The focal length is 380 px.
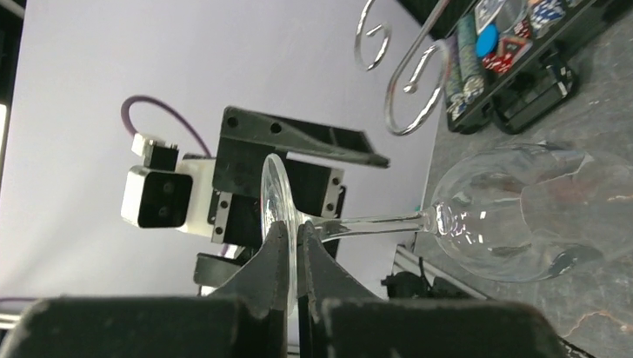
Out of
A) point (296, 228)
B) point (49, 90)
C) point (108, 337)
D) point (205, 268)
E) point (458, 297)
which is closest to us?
point (108, 337)

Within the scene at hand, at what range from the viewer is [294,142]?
0.238 meters

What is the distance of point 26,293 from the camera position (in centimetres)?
79.4

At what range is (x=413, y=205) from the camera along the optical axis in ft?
3.124

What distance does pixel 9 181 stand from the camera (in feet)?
2.531

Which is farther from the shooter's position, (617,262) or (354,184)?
(354,184)

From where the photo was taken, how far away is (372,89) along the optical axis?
91.3cm

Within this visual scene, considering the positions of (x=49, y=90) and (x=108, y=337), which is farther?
(x=49, y=90)

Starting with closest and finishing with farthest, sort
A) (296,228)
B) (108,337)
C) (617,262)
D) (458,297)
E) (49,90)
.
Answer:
1. (108,337)
2. (296,228)
3. (617,262)
4. (458,297)
5. (49,90)

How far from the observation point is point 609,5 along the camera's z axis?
0.447 metres

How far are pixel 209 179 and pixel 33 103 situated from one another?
28.78 inches

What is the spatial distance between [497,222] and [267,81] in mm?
764

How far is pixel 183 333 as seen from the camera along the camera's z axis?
1.25 inches

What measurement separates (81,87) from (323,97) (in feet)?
1.760

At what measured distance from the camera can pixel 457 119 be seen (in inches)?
26.62

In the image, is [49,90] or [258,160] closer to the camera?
[258,160]

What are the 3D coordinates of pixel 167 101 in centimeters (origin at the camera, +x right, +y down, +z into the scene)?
(-33.4, -17.4, 82.5)

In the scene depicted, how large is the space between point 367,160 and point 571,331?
410 mm

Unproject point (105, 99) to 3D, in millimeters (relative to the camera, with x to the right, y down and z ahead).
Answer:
(-462, -174, 799)

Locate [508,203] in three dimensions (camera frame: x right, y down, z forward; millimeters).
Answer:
(84, 11, 168)

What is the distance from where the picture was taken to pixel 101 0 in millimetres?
785

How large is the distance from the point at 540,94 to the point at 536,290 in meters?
0.271

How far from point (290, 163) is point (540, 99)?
0.429 meters
